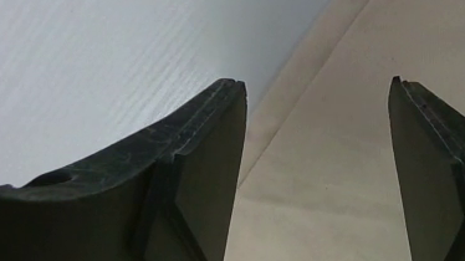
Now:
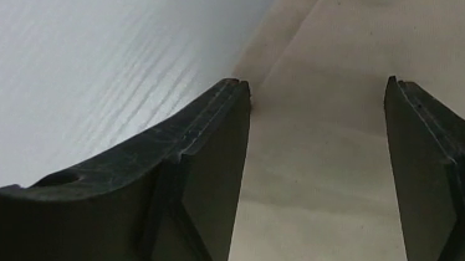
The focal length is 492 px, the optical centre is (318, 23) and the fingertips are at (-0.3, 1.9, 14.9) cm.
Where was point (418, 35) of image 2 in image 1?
[433, 61]
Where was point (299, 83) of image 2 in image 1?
[329, 102]
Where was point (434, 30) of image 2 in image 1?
[447, 57]
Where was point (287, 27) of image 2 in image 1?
[320, 54]
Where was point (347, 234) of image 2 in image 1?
[370, 236]
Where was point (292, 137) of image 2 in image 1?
[322, 148]
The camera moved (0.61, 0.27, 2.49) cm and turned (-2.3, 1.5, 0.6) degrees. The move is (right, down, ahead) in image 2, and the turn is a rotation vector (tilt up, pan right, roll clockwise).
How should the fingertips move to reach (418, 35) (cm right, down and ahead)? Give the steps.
Match in image 1: (433, 61)
Lens distortion: small
Corrected for the turn = (433, 61) rotated by (2.3, -1.5, -0.6) degrees = (420, 40)
Shift in y = 40 - 35 = 5 px, too small to triangulate
Depth ~ 16.0 cm
Right of the camera = (x - centre x) * depth / focal length = (418 - 318) * 16.0 / 492 = 3.3 cm
Down from the camera = (y - centre y) * depth / focal length = (35 - 23) * 16.0 / 492 = 0.4 cm
Offset = (right, down, depth) - fingertips = (3.3, 0.4, 16.0) - (-0.3, 1.9, 14.9) = (3.6, -1.5, 1.1) cm
Is that point where the fingertips would close? no
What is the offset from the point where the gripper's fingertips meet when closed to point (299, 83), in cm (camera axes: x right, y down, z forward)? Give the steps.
Match in image 1: (329, 102)
Lens distortion: small
Corrected for the turn = (329, 102) rotated by (2.3, -1.5, -0.6) degrees = (317, 82)
Shift in x = 317 - 299 = 18 px
Pixels from centre = 317 - 318 = -1 px
Depth = (focal length * move right - pixels from centre * move ahead) / shift = (492 * 0.61 - (-1) * 2.49) / 18 = (300.12 - (-2.49)) / 18 = 302.61 / 18 = 16.8 cm
Right of the camera = (x - centre x) * depth / focal length = (299 - 318) * 16.8 / 492 = -0.6 cm
Down from the camera = (y - centre y) * depth / focal length = (83 - 23) * 16.8 / 492 = 2.0 cm
Offset = (right, down, depth) - fingertips = (-0.6, 2.0, 16.8) - (-0.3, 1.9, 14.9) = (-0.3, 0.1, 1.9) cm
Is that point where the fingertips would close? maybe
